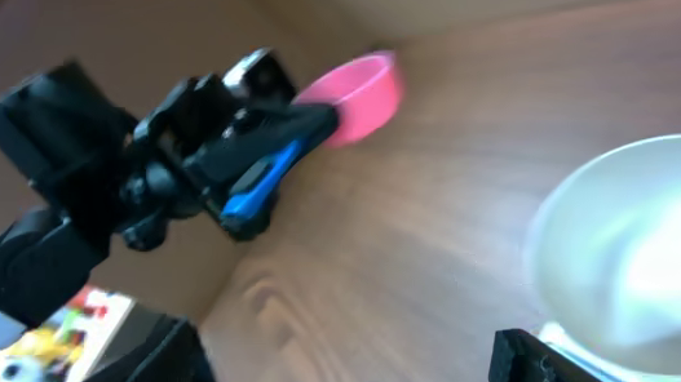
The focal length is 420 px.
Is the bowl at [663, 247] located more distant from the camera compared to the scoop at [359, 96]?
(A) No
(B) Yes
(B) Yes
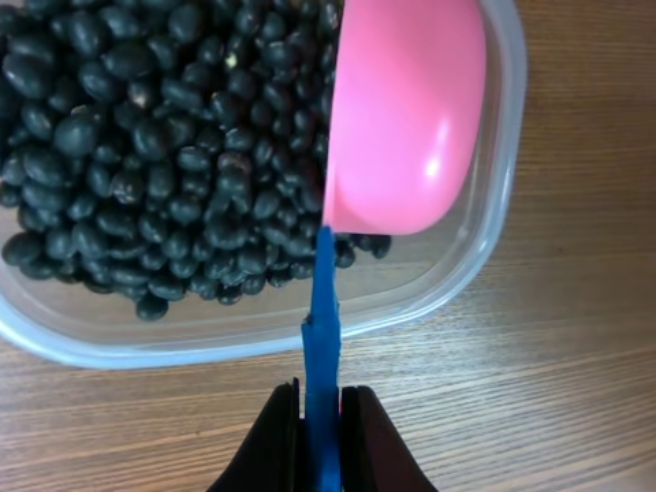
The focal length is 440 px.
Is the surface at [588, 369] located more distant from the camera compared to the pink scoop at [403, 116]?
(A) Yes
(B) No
(A) Yes
